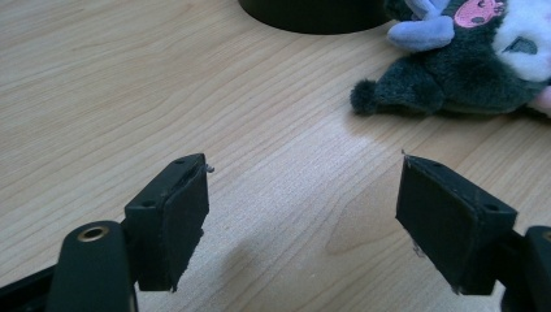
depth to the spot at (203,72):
0.186 m.
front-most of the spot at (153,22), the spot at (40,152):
The spot at (40,152).
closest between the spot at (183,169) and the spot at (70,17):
The spot at (183,169).
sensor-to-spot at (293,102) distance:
0.166 m.
